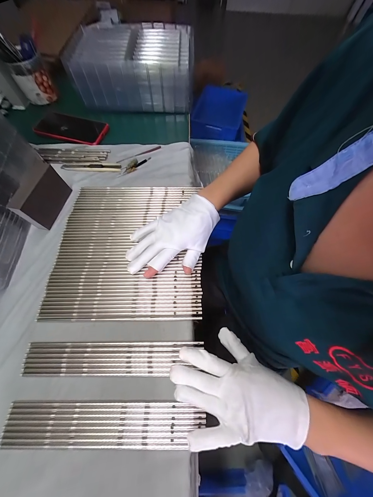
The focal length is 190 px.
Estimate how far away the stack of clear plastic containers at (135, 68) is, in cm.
47.0
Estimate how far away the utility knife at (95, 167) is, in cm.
40.9
